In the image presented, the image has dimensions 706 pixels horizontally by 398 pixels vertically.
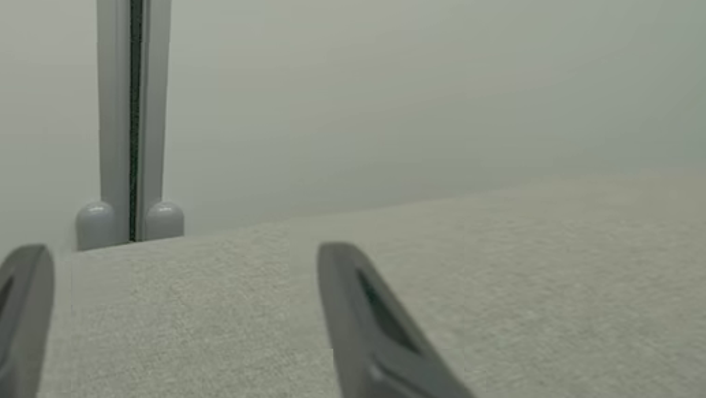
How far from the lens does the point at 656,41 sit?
3.012ft

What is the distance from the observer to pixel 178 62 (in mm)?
607

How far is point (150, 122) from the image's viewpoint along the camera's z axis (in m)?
0.622

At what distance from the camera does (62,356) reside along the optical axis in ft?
0.813

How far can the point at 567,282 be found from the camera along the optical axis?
364 millimetres

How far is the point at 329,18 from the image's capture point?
26.27 inches

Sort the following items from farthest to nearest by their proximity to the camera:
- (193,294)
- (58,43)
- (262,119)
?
1. (262,119)
2. (58,43)
3. (193,294)

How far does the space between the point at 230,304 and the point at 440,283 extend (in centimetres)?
10.6

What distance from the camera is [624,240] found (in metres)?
0.431

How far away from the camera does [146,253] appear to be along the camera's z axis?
1.142 ft

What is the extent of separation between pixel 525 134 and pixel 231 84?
1.306 feet

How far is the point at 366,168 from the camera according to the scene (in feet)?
2.550

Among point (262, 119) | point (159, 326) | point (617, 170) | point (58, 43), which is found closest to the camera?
point (159, 326)

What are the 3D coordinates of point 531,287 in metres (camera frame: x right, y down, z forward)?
(0.085, 0.044, 0.353)

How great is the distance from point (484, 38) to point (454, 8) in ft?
0.188

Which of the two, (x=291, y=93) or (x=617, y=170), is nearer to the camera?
(x=291, y=93)

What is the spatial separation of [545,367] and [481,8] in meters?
0.542

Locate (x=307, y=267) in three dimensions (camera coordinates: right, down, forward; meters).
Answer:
(-0.023, 0.035, 0.347)

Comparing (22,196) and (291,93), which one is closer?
(22,196)

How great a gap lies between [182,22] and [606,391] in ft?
1.514

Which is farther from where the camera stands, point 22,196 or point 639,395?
point 22,196

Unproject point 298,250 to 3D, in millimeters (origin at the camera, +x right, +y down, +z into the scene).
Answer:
(-29, 28, 364)

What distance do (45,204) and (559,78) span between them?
0.608m
